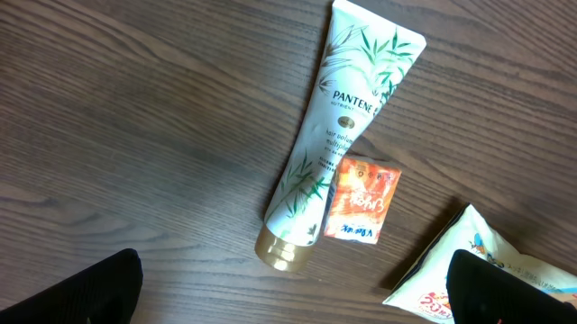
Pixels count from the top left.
**Which way — left or right — should the gripper slide to avoid the white Pantene tube?**
Left

**Relative to where the white Pantene tube is in the frame, is the snack bag @ (419, 296) up or down?**
Down

**Does the hand show up to the left of the snack bag @ (419, 296) in the frame? Yes or no?**
Yes

**Which direction should the gripper move sideways to line up with the small orange packet?**
Right

**In the image, going from the small orange packet to the white Pantene tube, is the direction up or down?**
Up

**Moving forward 11 in, would the gripper's fingertips go farther than the white Pantene tube? Yes or no?**
Yes

